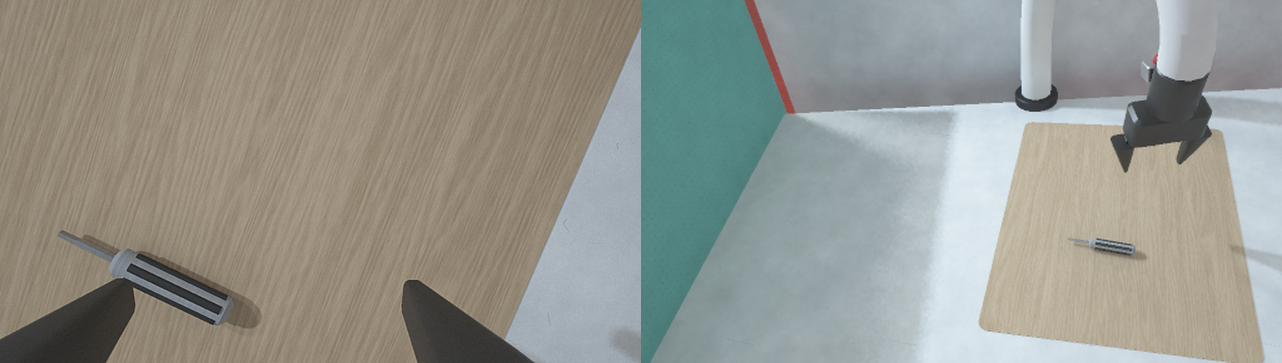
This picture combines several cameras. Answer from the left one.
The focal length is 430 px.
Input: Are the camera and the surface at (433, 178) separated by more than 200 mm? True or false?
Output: True
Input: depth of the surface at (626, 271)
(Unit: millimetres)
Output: About 253 mm from the camera.
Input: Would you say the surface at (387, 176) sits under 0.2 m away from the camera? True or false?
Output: False
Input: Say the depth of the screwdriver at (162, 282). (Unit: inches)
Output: Roughly 9.0 in.
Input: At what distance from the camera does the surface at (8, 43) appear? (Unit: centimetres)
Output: The surface at (8, 43) sits about 23.1 cm away.
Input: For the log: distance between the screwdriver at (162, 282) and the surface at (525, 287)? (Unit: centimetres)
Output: Around 20.6 cm, point to point.
